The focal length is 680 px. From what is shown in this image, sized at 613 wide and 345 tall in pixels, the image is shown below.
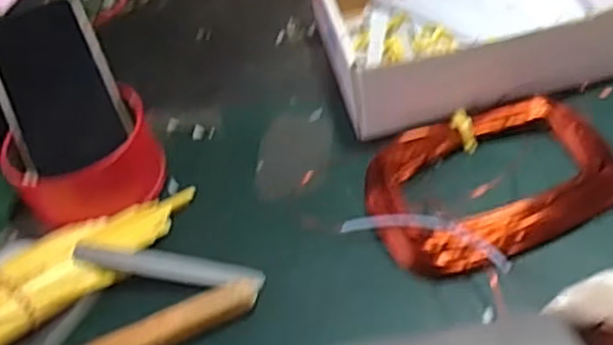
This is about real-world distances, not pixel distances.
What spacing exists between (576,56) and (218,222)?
0.31 metres

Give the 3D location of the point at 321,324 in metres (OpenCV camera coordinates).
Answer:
(0.010, 0.095, 0.453)

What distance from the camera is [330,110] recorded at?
575 millimetres

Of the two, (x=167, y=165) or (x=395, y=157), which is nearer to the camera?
(x=395, y=157)

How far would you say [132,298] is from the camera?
1.596 ft

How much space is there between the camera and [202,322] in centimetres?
45.1

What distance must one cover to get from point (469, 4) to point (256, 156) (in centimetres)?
24.7

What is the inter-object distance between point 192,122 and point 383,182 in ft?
0.61

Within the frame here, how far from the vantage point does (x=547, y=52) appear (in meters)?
0.53

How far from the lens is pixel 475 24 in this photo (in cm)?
59.4

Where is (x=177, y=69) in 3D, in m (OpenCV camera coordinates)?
(-0.121, -0.099, 0.636)

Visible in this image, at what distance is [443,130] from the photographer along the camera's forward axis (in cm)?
51.1

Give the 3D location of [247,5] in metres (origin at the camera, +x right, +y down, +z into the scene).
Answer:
(-0.063, -0.178, 0.705)

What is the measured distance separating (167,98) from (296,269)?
0.21m

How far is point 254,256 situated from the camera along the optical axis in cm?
49.5

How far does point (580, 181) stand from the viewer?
468 mm

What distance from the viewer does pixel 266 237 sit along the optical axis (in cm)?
50.5

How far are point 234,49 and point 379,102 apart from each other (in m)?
0.19

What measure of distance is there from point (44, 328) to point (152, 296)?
70 millimetres

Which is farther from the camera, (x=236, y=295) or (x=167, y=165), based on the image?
(x=167, y=165)
